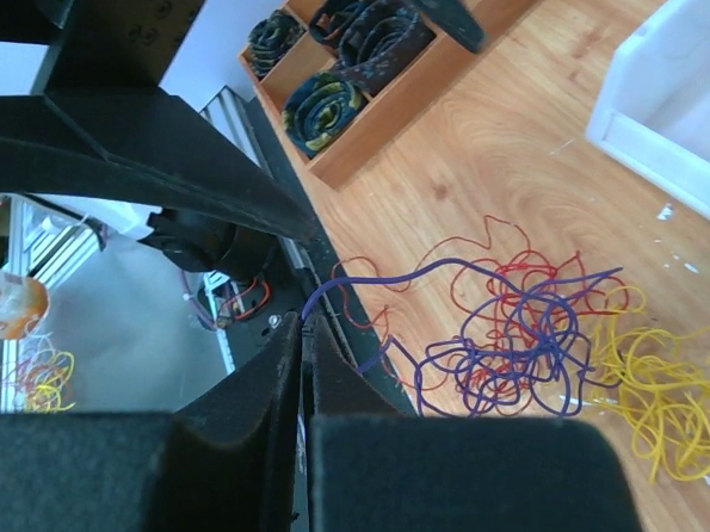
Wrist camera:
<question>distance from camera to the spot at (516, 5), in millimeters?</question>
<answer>Approx. 467 millimeters.</answer>
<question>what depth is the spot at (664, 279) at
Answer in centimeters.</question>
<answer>Approx. 34.3 centimeters.</answer>
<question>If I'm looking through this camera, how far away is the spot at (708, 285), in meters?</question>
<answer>Approx. 0.328 meters.</answer>
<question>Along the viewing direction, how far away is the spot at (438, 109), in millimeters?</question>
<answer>Approx. 497 millimeters.</answer>
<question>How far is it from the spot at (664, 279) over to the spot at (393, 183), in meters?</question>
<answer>Approx. 0.242 meters.</answer>
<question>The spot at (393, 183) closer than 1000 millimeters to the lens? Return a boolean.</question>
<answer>True</answer>
